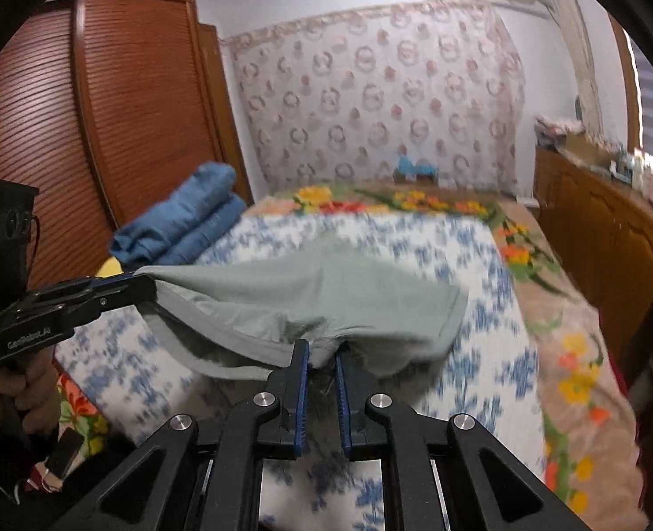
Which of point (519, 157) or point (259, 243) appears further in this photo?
point (519, 157)

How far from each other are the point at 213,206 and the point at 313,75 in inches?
74.21

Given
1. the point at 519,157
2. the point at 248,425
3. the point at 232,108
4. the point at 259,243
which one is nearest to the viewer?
the point at 248,425

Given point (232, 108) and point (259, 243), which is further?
point (232, 108)

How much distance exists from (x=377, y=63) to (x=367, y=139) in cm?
64.1

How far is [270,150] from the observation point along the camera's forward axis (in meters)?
2.238

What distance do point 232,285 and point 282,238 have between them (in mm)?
299

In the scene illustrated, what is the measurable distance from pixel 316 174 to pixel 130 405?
2.254 metres

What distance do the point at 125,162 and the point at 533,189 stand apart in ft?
8.600

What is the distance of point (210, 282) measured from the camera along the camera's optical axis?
0.171 metres

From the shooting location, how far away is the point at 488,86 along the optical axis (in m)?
1.377

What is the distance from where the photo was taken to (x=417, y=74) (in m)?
1.553

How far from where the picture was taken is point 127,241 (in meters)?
0.400

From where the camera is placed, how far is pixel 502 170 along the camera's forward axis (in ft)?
5.508

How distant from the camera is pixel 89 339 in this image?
29.7cm

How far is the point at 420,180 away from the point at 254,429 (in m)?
1.994

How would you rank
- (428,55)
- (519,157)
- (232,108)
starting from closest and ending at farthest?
(428,55), (519,157), (232,108)

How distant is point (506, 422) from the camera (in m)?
0.151

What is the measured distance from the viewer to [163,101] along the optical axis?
2.949ft

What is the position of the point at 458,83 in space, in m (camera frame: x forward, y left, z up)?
(1.474, -0.963, 1.329)

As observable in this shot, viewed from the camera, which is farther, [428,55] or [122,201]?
[428,55]

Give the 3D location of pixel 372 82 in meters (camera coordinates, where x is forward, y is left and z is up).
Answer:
(1.694, -0.355, 1.385)

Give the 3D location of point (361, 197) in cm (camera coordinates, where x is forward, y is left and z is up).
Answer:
(138.7, -18.4, 35.6)
